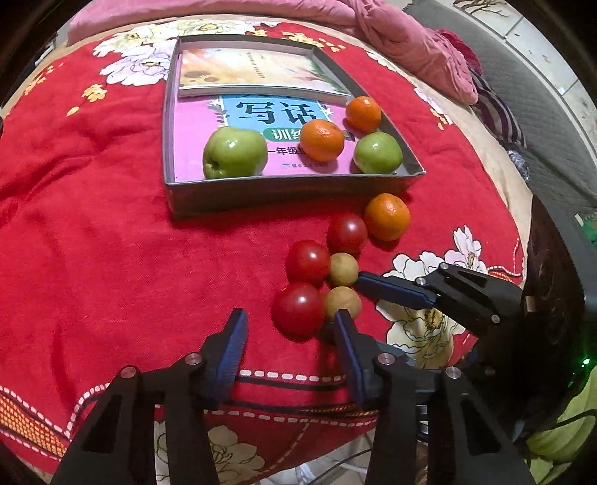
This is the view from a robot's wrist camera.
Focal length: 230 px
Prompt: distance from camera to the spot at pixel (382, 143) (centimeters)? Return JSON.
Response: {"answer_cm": 18}

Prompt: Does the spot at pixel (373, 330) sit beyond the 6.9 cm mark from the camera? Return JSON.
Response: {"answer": true}

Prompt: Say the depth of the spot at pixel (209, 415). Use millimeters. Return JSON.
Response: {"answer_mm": 103}

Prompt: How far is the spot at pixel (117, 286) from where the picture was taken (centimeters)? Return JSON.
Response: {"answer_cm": 11}

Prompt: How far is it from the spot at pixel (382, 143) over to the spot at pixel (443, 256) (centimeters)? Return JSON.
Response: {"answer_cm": 13}

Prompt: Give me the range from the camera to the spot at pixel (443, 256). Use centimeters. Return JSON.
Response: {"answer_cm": 20}

